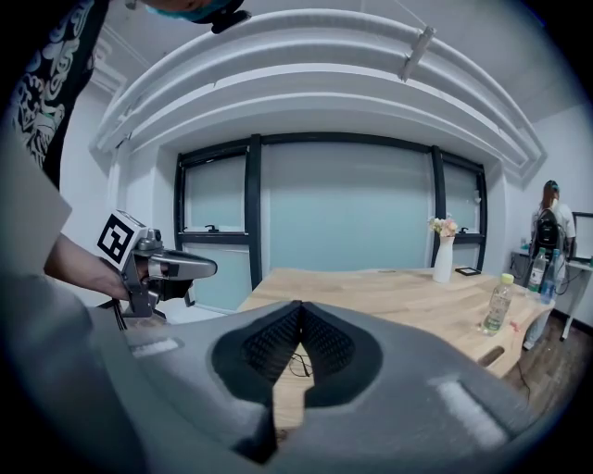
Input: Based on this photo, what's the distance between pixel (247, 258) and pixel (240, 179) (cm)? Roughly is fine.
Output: They're about 76 centimeters apart.
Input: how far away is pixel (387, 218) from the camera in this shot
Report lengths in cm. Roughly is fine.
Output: I'd estimate 116 centimeters.
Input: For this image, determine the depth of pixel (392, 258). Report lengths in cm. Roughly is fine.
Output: I'd say 118 centimeters.
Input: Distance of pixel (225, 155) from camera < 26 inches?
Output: No.
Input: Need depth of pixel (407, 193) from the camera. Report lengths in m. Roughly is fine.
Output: Close to 1.13 meters.
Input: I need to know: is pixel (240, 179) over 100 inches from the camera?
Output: No.
